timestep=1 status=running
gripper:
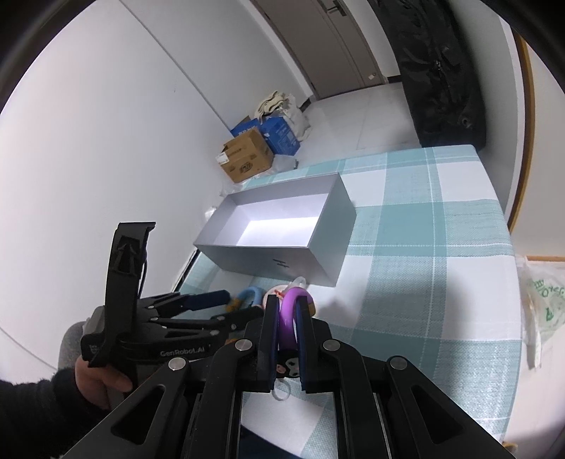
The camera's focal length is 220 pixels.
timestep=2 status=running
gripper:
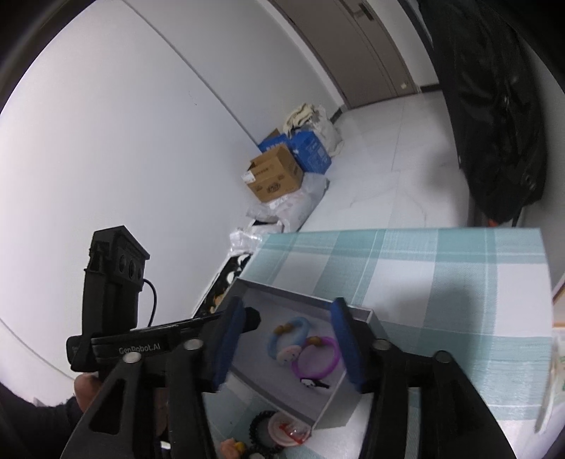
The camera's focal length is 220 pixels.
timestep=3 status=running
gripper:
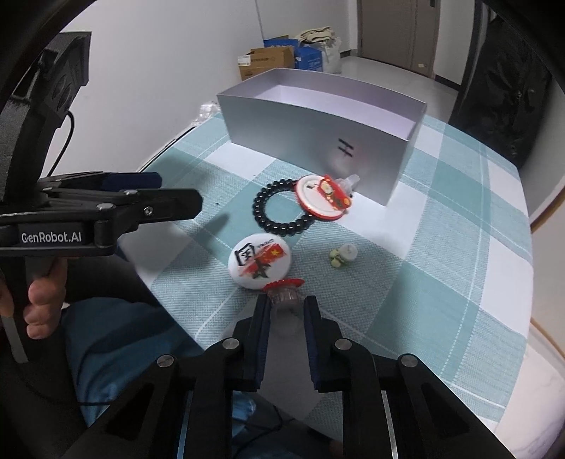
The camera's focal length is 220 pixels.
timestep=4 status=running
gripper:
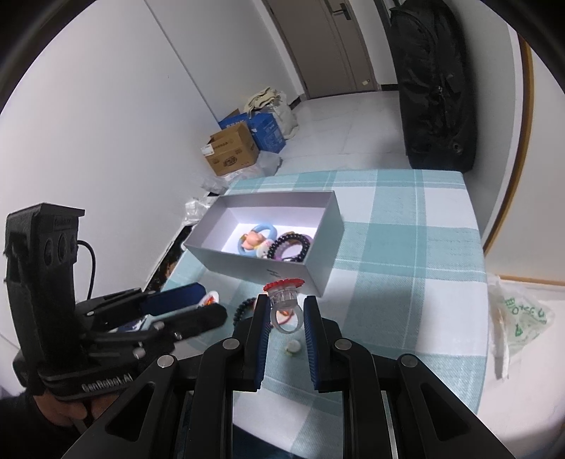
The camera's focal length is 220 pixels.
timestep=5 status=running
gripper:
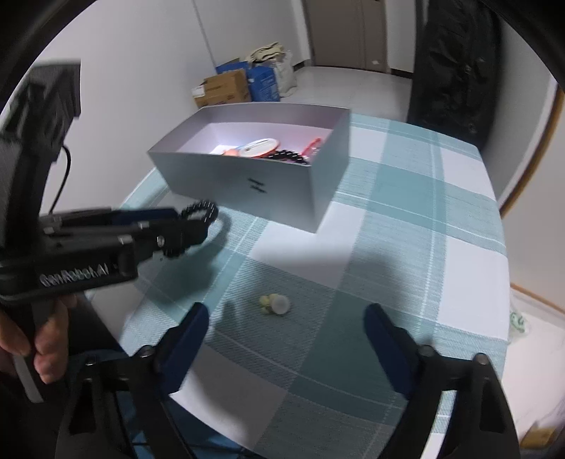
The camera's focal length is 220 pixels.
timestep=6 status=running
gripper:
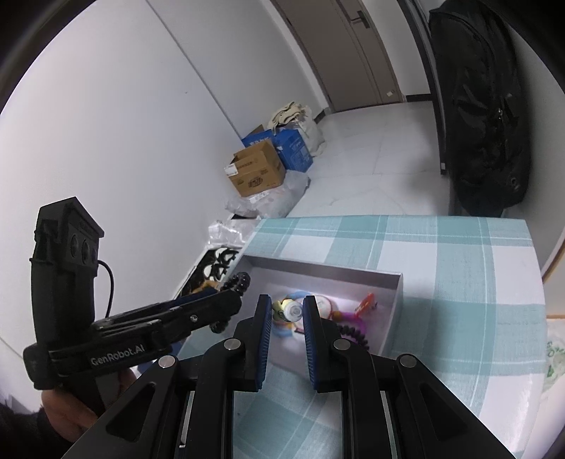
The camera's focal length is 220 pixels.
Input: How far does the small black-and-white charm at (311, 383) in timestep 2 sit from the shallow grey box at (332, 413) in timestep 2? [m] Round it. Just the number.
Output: 0.05
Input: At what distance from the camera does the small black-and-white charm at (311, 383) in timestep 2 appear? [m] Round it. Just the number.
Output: 0.17
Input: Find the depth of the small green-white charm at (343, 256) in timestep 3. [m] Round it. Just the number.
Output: 0.13
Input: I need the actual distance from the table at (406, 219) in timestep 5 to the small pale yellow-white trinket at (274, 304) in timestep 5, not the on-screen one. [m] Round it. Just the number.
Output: 0.12
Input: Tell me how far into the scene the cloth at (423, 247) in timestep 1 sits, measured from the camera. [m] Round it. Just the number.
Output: 0.18
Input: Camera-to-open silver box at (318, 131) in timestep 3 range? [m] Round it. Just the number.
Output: 0.14
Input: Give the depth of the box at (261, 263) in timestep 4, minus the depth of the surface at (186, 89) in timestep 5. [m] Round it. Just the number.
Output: -0.67
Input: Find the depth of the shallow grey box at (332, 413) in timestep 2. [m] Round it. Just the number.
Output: 0.12
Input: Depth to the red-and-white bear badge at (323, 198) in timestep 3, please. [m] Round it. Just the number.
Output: 0.16
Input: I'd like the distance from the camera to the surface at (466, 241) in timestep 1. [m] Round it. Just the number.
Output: 0.15
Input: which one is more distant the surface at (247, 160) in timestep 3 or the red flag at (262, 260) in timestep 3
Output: surface at (247, 160) in timestep 3
